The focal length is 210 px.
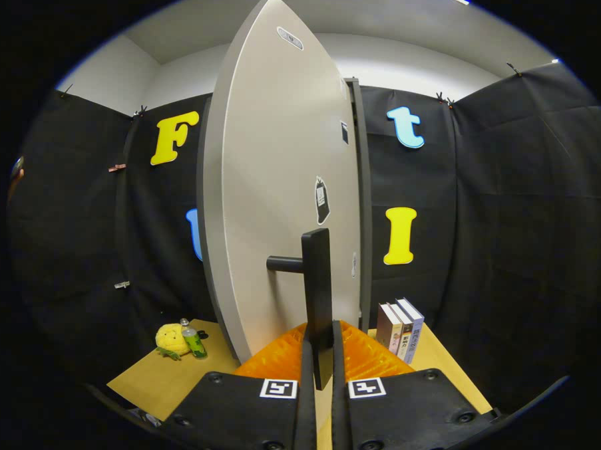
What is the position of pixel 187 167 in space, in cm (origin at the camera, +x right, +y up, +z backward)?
(-49.2, 27.8, -79.4)

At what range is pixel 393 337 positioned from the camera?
0.465 metres

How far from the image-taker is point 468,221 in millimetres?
737

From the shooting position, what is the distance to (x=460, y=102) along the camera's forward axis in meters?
0.618

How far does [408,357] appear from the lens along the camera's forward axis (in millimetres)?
464

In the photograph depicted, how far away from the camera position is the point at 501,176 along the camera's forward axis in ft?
1.729

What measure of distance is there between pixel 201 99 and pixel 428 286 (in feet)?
4.896

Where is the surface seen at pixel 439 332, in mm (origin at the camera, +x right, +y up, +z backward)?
(746, -695, -853)

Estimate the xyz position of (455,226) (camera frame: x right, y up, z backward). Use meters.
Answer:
(0.700, -0.011, -0.790)

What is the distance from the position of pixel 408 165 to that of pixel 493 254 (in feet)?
1.899

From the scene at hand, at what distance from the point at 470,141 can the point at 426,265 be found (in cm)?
69.9

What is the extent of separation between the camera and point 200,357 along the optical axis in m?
0.573

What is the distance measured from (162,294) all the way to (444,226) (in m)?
1.363

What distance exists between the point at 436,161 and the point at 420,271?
0.578m

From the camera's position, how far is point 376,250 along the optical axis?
2.824ft

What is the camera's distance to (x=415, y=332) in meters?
0.449

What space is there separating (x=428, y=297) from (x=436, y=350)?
39.9 cm

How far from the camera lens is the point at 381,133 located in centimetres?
79.1
